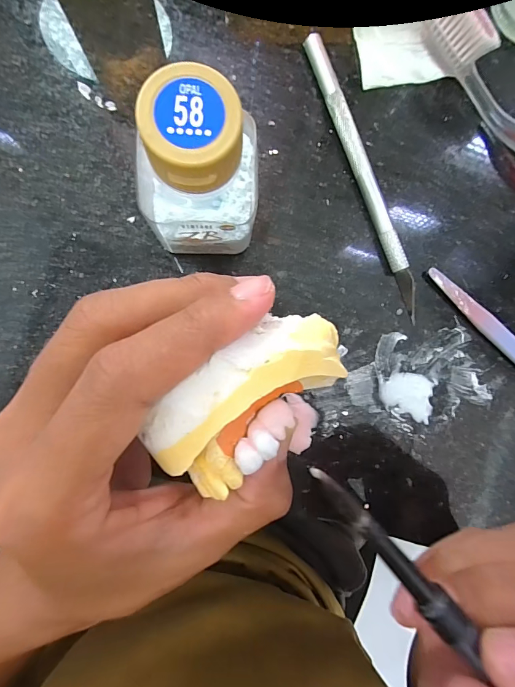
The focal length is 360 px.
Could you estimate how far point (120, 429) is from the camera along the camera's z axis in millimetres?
85

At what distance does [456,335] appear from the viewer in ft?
0.583

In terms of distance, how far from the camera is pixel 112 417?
0.082 meters

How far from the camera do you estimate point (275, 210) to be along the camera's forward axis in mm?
171

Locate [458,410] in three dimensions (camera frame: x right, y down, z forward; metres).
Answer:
(0.099, 0.033, 0.177)

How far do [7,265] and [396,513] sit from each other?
0.215 metres

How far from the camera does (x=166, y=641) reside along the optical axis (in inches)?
9.08

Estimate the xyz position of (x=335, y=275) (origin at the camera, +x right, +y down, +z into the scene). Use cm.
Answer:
(3.8, -3.3, 17.4)

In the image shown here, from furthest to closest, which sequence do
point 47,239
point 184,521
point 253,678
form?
point 253,678 → point 47,239 → point 184,521

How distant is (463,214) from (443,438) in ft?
0.365

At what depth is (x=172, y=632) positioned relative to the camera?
23.7cm

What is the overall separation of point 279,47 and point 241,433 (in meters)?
0.182

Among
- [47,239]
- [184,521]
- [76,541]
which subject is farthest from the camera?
[47,239]

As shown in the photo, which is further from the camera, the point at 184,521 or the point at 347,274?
the point at 347,274

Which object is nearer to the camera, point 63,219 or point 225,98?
point 225,98

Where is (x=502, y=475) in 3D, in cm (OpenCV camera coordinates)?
(12.3, 6.6, 18.0)

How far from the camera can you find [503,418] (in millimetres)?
179

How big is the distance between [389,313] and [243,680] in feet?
0.756

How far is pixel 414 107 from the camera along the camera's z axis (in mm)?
177

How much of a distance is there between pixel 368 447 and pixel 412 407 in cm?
2.9

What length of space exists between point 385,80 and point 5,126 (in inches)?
7.03

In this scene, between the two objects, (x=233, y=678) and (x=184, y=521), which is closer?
(x=184, y=521)

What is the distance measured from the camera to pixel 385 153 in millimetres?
175
